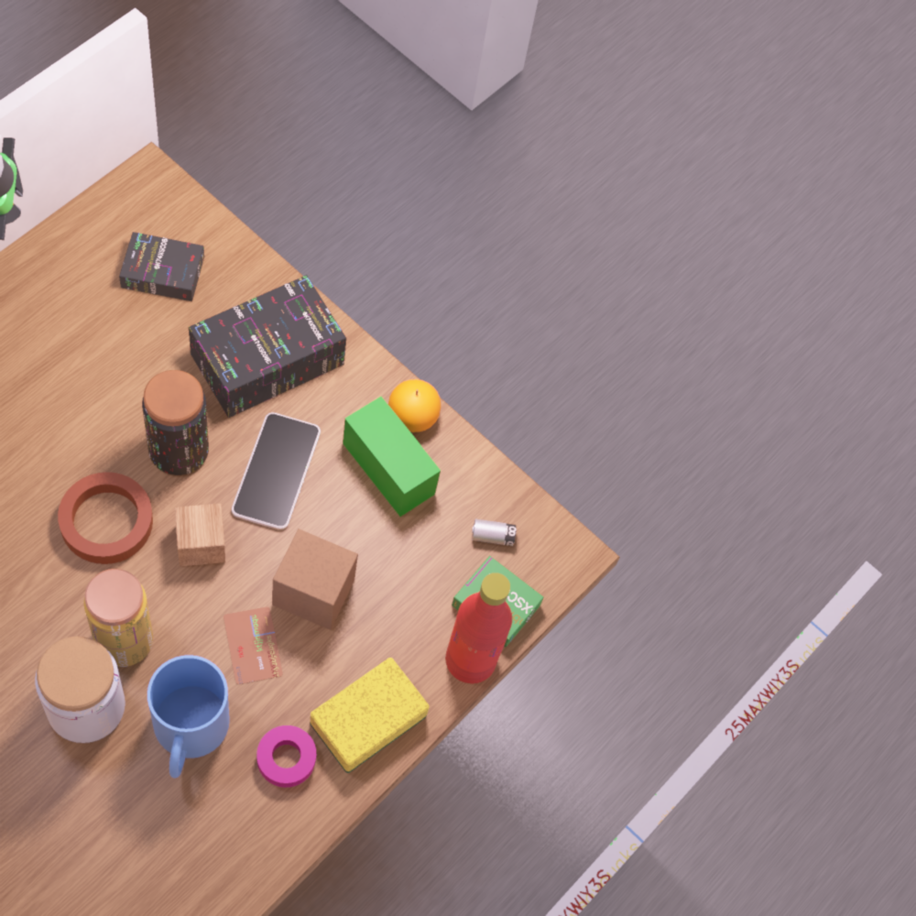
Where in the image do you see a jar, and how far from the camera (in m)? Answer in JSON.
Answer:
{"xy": [176, 422], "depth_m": 1.847}

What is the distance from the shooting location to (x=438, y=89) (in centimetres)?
327.2

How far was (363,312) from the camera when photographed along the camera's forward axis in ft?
9.934

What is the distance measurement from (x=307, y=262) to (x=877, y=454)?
43.76 inches

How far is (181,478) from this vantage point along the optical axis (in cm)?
196.8

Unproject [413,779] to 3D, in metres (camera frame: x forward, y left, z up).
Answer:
(2.656, 0.072, -0.520)

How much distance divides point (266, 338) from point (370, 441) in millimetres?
186

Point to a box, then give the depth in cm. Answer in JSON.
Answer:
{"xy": [314, 579], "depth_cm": 184.3}

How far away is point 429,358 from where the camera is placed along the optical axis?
3000 mm

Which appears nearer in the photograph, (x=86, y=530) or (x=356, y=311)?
(x=86, y=530)

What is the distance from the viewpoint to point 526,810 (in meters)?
2.653

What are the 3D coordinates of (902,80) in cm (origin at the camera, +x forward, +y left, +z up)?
(341.1, -92.4, 78.5)

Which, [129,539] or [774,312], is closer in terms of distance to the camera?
[129,539]

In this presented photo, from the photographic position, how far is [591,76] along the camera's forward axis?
10.917ft

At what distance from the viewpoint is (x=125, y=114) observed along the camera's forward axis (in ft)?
6.833

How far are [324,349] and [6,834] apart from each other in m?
0.666

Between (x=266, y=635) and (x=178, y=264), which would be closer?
(x=266, y=635)

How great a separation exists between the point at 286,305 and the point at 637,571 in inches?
42.13

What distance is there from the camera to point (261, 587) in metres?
1.918
